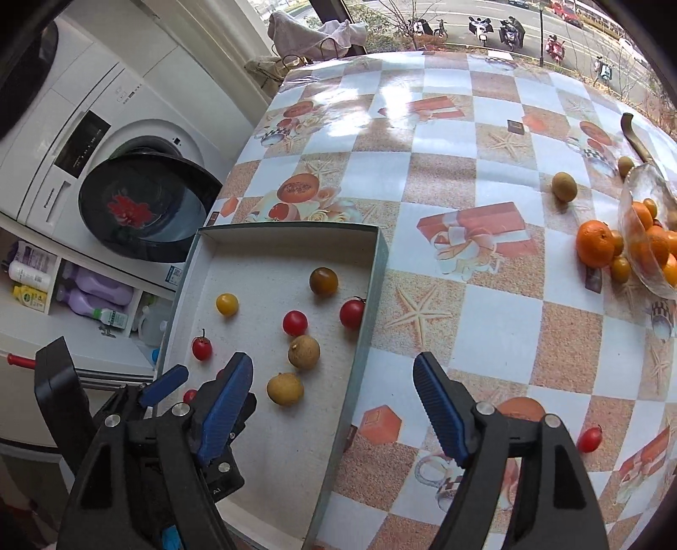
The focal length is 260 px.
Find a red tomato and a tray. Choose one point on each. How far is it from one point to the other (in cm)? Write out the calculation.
Red tomato: pixel (351, 312), depth ≈ 18.5 cm
Tray: pixel (287, 451), depth ≈ 18.6 cm
Gap in the image plane ≈ 13.1 cm
Depth gap = 18.6 - 18.5 = 0.1 cm
Straight-line distance = sqrt(gap in the image plane^2 + depth gap^2) = sqrt(13.1^2 + 0.1^2) = 13.1 cm
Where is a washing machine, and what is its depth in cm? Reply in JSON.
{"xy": [123, 180], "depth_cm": 40.7}
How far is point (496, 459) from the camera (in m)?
0.048
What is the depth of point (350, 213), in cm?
23.4
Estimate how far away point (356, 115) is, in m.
0.275
